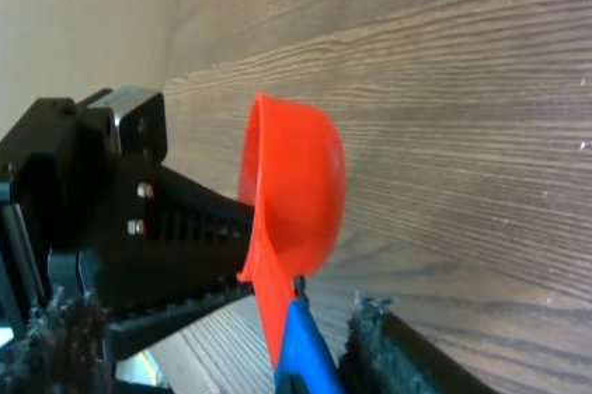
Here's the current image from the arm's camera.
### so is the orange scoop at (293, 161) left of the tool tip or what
no

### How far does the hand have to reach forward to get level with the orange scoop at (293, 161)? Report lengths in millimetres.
The orange scoop at (293, 161) is 53 millimetres ahead.

